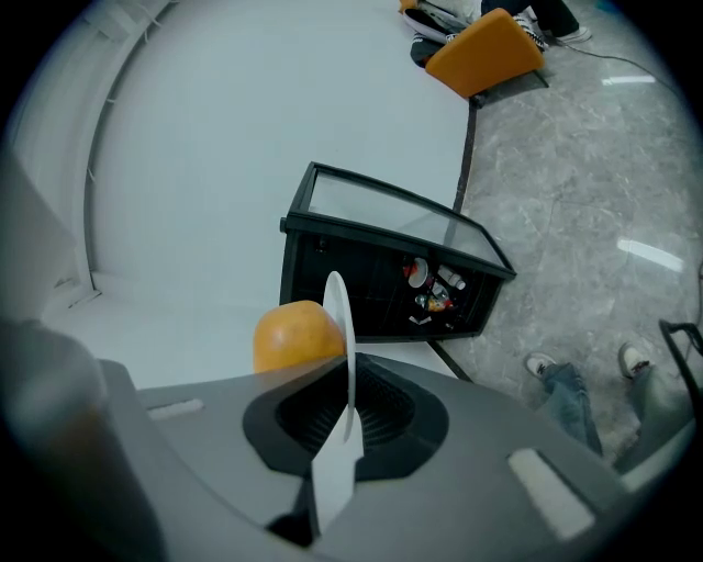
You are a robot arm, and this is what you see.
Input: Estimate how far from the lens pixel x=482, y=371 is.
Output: 74.5 cm
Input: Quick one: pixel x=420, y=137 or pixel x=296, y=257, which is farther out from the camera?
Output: pixel x=420, y=137
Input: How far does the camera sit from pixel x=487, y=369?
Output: 72.4 cm
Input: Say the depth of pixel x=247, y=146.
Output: 60.8 cm
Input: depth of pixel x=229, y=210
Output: 69.4 cm
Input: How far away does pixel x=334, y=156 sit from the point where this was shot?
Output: 72.6 cm
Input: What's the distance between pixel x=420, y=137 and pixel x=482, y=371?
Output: 142.2 cm
